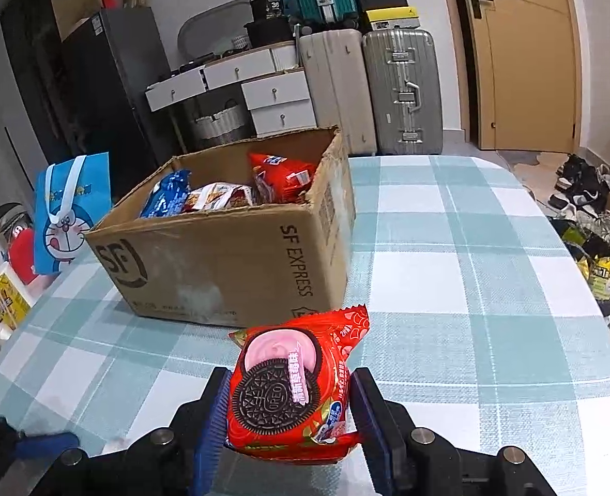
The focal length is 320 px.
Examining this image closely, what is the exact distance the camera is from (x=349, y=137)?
1819 mm

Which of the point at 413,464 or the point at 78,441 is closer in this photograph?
the point at 413,464

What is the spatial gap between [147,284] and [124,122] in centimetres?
229.7

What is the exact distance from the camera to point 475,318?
225 mm

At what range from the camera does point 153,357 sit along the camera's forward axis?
25.2 centimetres

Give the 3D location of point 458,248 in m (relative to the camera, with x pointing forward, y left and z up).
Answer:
(0.300, -0.157, 0.004)

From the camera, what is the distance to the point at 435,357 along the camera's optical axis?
8.09 inches

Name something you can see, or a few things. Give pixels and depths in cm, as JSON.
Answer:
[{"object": "red Oreo packet", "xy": [294, 396], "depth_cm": 10.0}, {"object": "SF cardboard box", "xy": [235, 261], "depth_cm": 21.1}, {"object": "blue Doraemon bag", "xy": [70, 215], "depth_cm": 58.9}]

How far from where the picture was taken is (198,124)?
2.00m

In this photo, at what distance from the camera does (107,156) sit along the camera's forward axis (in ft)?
2.03

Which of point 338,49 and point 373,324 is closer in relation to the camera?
point 373,324

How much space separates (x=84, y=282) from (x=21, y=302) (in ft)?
1.06

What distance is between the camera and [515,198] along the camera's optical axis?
368 mm

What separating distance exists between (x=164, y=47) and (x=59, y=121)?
3.873ft

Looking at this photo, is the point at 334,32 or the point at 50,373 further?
the point at 334,32

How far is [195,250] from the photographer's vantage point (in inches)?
8.41

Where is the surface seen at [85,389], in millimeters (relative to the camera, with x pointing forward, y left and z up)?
(230, 213, -128)

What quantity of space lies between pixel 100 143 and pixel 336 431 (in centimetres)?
282.4
